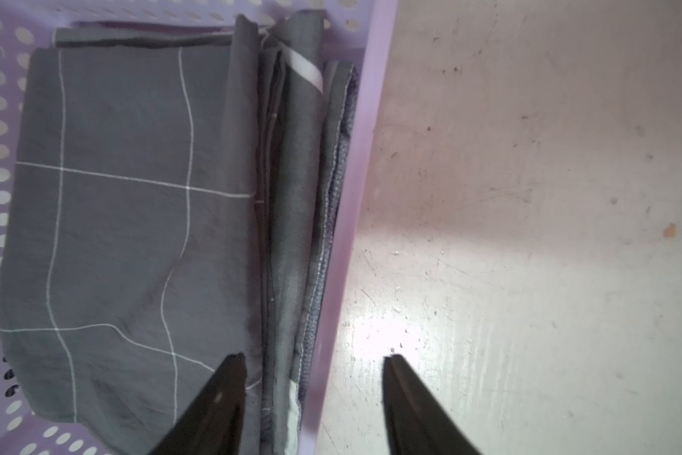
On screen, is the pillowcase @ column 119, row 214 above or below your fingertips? above
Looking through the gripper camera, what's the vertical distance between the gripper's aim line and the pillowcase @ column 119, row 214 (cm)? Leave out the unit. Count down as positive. -3
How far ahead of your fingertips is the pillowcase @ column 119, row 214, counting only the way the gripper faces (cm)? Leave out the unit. 6
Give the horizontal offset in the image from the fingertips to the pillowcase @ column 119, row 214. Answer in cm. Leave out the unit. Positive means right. -11
